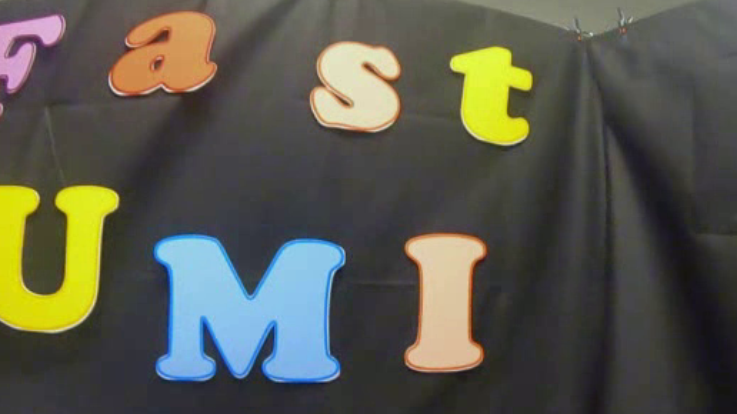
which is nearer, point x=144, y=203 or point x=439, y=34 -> point x=144, y=203
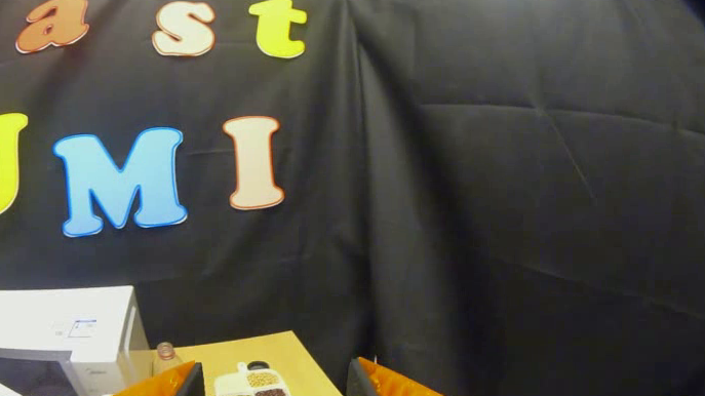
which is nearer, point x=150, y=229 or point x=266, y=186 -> point x=150, y=229
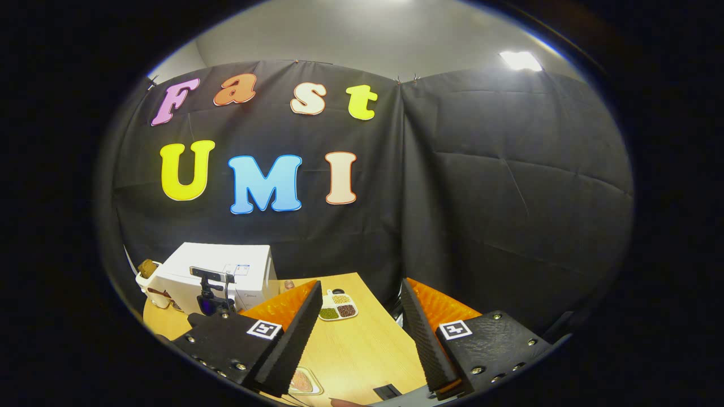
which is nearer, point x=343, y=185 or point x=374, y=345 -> point x=374, y=345
